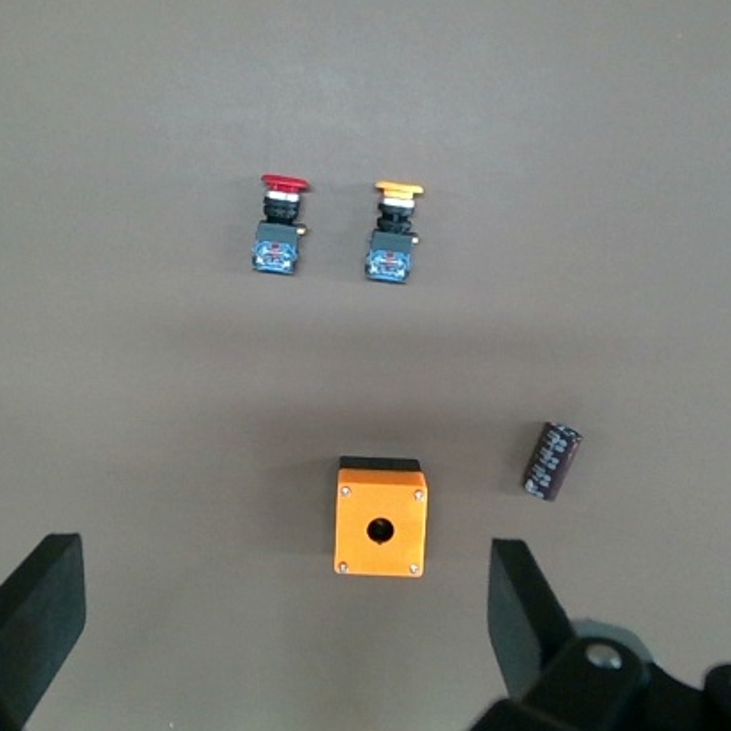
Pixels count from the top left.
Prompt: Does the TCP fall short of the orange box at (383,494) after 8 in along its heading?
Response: yes

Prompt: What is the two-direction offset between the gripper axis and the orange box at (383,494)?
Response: It's 5.0 cm right and 13.6 cm down.

